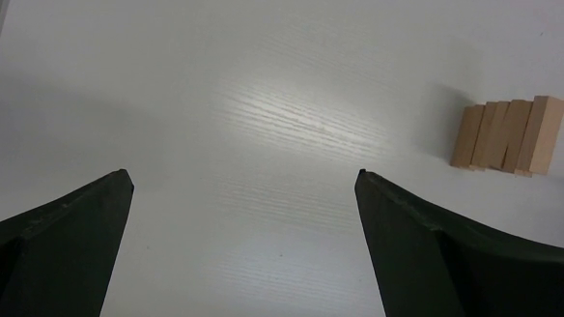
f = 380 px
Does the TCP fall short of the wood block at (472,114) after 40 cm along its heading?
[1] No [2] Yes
[1]
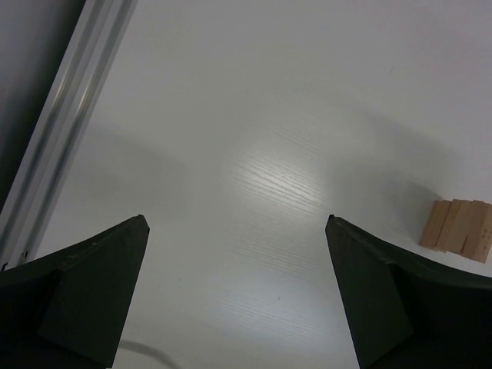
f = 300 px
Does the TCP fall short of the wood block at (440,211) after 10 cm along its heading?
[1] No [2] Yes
[2]
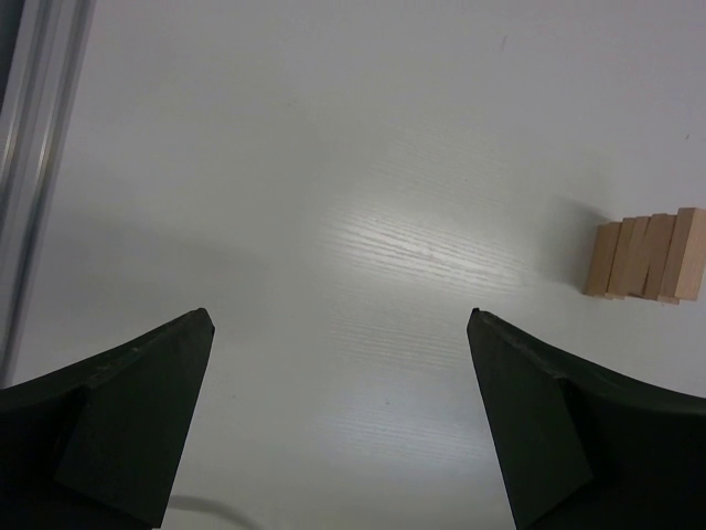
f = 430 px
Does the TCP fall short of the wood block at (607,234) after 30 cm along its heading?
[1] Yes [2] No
[2]
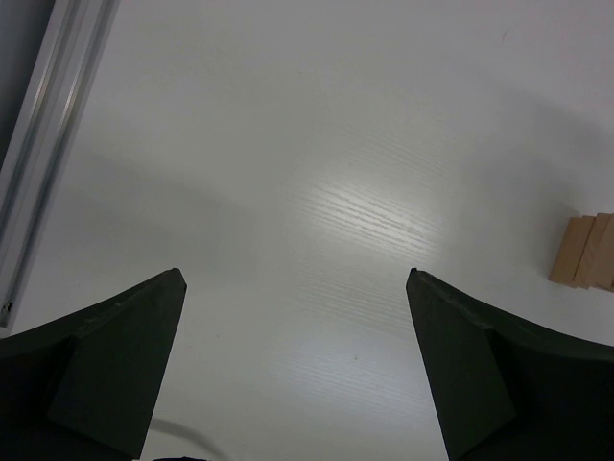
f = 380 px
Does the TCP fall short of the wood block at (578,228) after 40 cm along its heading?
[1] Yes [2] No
[2]
